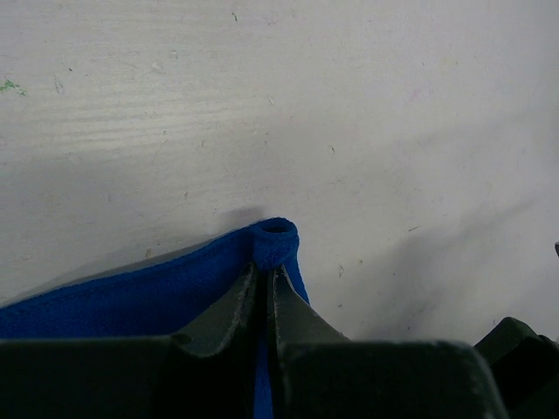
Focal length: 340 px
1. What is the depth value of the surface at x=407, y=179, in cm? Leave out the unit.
20.9
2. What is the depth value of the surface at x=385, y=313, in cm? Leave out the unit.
21.0
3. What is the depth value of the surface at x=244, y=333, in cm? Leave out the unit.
7.8
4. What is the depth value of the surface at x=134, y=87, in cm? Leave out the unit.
12.5
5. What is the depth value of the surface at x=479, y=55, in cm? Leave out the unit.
23.7
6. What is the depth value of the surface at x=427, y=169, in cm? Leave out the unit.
21.8
